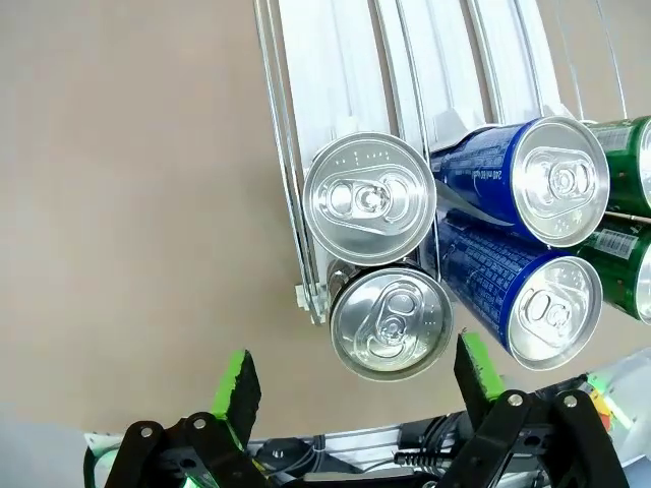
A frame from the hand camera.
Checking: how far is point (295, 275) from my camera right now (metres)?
It's 0.274 m away.

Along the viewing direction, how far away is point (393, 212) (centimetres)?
Maybe 13.7 cm.

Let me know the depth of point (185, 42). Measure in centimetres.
Its depth is about 23.8 cm.

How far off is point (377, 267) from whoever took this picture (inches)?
I'd say 5.9 in.

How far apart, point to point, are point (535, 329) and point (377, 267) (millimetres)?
72 mm or so.

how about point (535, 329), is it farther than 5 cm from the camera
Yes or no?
yes

